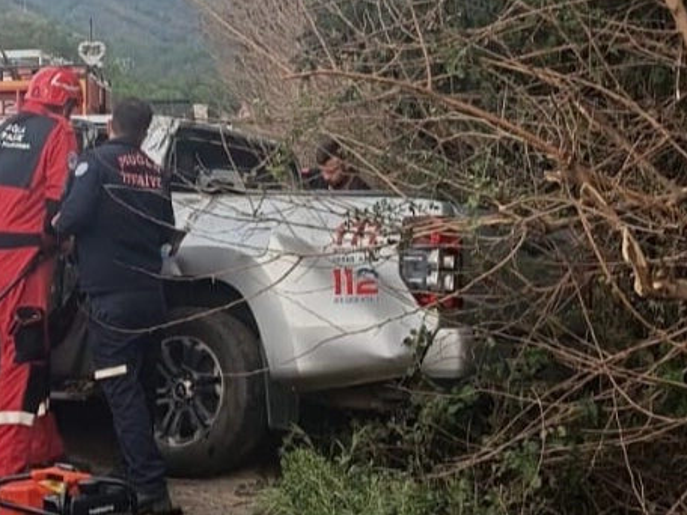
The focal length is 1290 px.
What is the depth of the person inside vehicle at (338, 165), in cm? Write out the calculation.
Endpoints: (309, 184), (368, 184)
Real span ≈ 26.0 cm
Span in pixels = 368 - 309 = 59 px
Depth = focal length * real span / span in pixels = 1290 * 26.0 / 59 = 568.5 cm
